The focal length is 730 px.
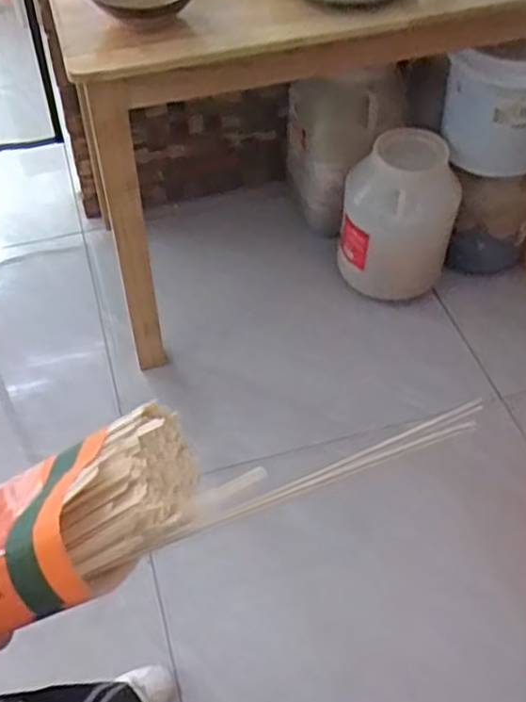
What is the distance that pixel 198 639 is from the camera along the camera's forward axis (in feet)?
4.66

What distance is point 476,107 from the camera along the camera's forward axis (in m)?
1.60

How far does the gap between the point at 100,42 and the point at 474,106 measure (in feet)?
2.66

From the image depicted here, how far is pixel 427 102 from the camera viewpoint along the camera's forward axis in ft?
6.23

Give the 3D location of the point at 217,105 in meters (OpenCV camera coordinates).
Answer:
(-0.120, -0.648, 1.902)

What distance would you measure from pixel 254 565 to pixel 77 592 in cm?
137.4

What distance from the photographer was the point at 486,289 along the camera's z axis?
1906 mm

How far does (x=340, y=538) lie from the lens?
1575mm

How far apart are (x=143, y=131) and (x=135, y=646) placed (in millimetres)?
1286

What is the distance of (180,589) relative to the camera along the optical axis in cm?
146.4

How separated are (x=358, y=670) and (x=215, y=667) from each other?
0.914ft

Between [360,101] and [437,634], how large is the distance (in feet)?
4.27

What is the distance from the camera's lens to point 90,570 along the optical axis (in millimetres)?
228

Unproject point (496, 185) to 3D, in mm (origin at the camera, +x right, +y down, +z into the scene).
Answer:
(563, -402, 1799)

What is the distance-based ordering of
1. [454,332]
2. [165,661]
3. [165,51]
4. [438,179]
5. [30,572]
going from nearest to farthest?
[30,572], [165,51], [165,661], [438,179], [454,332]

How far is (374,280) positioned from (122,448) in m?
1.75

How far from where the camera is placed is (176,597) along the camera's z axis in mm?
1452

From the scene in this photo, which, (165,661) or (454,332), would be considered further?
(454,332)

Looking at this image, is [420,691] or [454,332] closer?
[420,691]

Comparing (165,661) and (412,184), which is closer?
(165,661)

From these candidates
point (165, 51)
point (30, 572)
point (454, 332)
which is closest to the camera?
point (30, 572)

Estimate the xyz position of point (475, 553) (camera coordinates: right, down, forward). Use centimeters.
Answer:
(43.3, 41.3, 153.3)

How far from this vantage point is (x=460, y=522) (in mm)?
1573
